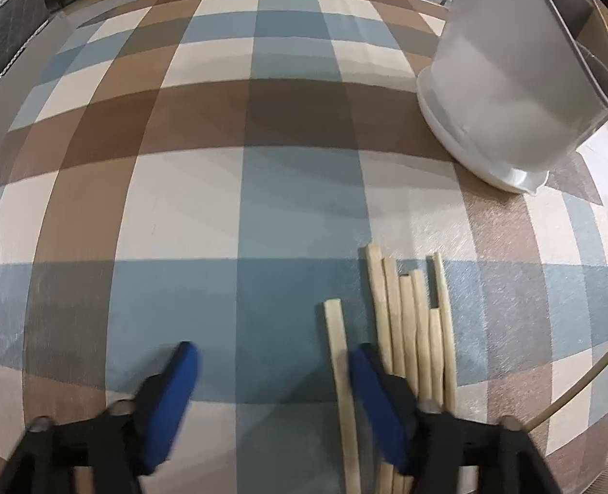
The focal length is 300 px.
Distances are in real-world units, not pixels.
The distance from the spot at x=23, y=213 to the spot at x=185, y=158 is 11.8 centimetres.
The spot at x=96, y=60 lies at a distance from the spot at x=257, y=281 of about 25.8 centimetres.
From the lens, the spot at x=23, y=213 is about 12.6 centimetres away.
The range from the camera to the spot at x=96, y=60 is 18.3 centimetres.
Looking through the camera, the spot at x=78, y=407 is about 9.5 centimetres away.
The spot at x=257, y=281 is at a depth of 12.7 centimetres.
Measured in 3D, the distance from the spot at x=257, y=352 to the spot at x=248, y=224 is 5.8 centimetres.
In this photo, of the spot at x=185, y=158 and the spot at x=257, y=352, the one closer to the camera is the spot at x=257, y=352.
